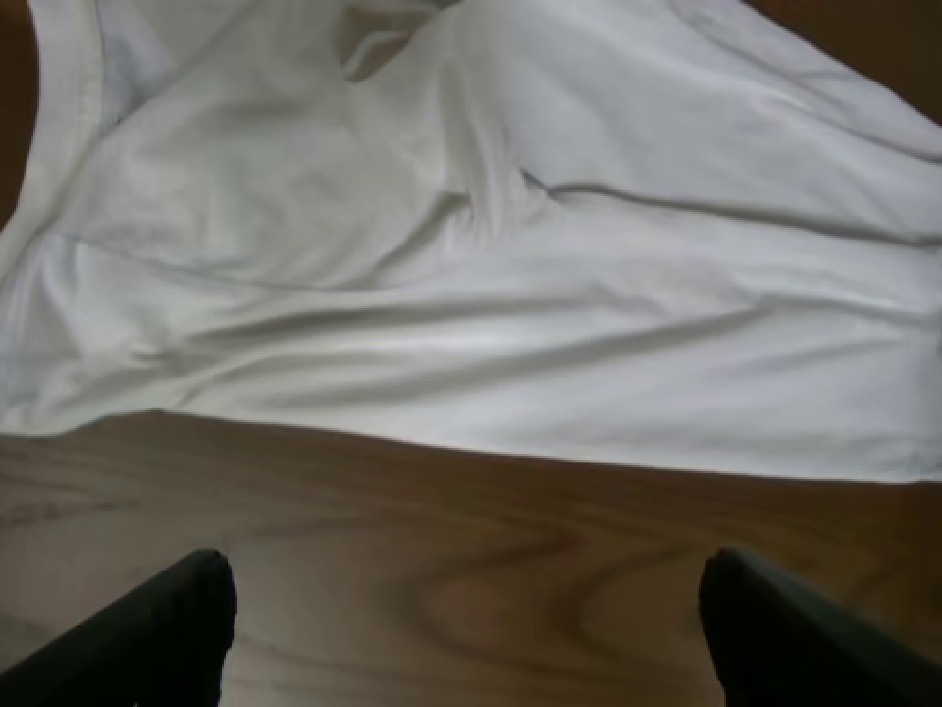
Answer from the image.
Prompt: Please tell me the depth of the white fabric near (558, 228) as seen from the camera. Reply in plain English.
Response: About 0.332 m from the camera.

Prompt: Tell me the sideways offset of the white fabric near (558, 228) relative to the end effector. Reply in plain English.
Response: Estimate: 0.045 m right.

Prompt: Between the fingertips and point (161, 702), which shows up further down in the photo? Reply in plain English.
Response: In the photo, point (161, 702) appears further down.

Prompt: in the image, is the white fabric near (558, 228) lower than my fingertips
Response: No.

